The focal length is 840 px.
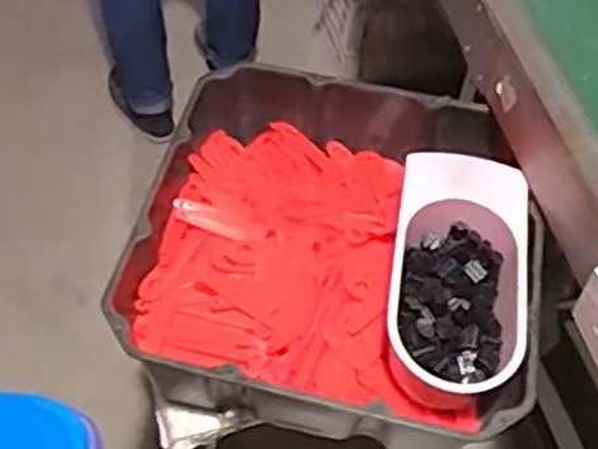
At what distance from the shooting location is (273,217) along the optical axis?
0.991 metres

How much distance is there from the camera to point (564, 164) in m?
0.889

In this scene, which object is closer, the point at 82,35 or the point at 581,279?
the point at 581,279

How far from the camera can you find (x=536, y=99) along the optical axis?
0.928 m

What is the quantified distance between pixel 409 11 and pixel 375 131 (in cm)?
80.1

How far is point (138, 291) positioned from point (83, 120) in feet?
3.512

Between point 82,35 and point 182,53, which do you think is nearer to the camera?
point 82,35

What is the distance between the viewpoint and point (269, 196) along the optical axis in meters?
1.006

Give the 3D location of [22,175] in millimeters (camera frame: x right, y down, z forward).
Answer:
(-604, -106, 1851)

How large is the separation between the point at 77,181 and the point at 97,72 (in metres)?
0.245

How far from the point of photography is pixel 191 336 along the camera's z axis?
91.2 cm

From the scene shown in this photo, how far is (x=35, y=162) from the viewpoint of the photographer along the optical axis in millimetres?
1893

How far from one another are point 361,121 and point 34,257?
3.169 feet

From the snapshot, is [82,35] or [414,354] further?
[82,35]

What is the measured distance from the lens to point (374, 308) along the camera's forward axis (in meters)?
0.935

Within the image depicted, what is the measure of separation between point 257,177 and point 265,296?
0.165m

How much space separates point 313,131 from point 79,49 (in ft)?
3.324

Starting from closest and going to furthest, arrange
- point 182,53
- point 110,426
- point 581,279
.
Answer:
1. point 581,279
2. point 110,426
3. point 182,53

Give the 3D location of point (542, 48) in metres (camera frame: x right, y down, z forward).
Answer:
(0.268, -0.193, 0.909)

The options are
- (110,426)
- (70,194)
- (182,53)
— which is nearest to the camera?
(110,426)

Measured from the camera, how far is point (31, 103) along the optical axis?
195.3cm

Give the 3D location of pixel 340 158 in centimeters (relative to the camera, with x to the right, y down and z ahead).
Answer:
(5.4, -8.5, 108.0)

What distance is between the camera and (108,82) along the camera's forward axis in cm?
181.2
